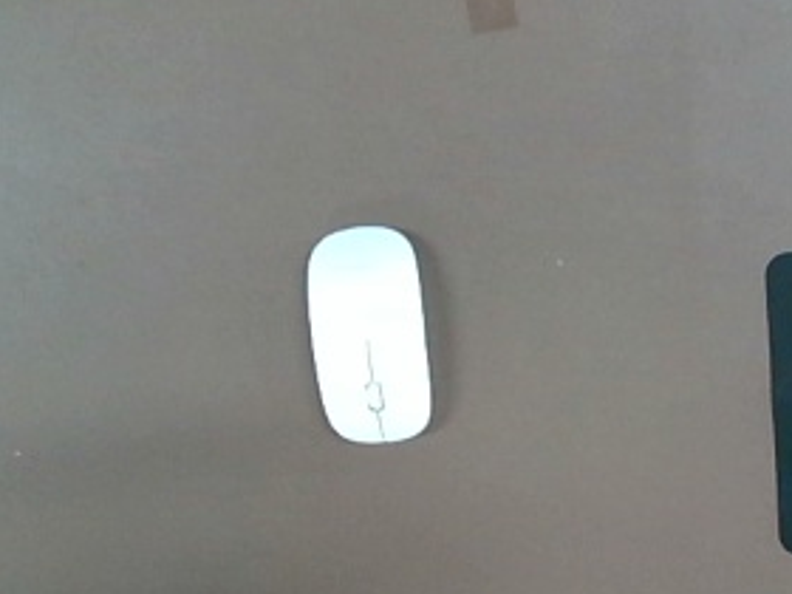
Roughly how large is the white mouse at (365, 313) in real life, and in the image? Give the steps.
Physical size: about 11.4 cm
Opposite edges: (357, 227), (379, 443)
Apparent size = sqrt((379 - 357)^2 + (443 - 227)^2) = 217 px
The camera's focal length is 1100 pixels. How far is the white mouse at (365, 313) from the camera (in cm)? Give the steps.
Distance = focal length * physical size / apparent size = 1100 * 11.4 / 217 = 57.8 cm
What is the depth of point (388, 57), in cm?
55.6
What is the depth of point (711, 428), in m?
0.583
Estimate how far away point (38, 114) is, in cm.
56.1
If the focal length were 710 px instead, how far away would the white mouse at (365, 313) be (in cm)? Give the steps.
Distance = focal length * physical size / apparent size = 710 * 11.4 / 217 = 37.3 cm
